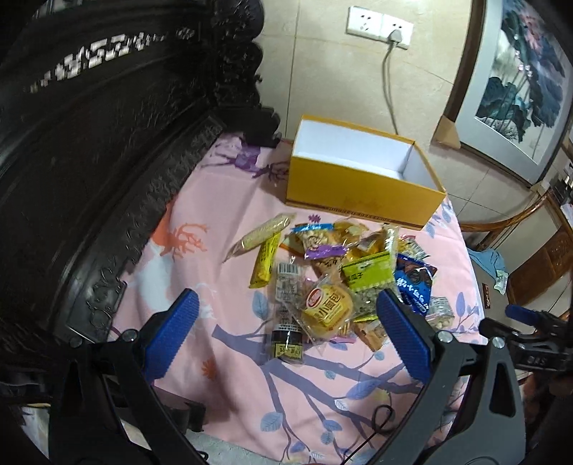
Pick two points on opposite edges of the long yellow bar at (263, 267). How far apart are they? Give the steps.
Physical span ≈ 9.8 cm
Edge pixels: (257, 288), (274, 233)
Span in pixels = √((274 − 257)² + (288 − 233)²) = 58 px
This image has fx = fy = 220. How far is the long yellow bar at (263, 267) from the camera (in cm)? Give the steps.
Depth = focal length × physical span ÷ span in pixels = 220 × 9.8 ÷ 58 = 37.2 cm
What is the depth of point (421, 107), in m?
0.493
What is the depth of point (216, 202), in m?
0.448
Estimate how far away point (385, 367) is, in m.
0.262
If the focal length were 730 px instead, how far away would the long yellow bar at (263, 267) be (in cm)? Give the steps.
Depth = focal length × physical span ÷ span in pixels = 730 × 9.8 ÷ 58 = 123.3 cm
